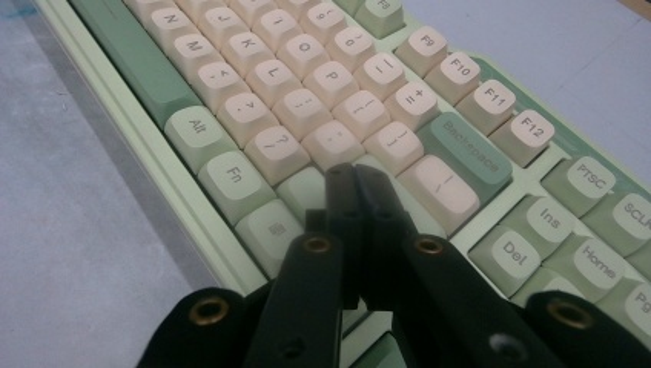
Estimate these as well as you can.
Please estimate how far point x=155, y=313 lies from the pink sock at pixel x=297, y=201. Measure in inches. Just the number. pink sock not found
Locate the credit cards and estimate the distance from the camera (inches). credit cards not visible
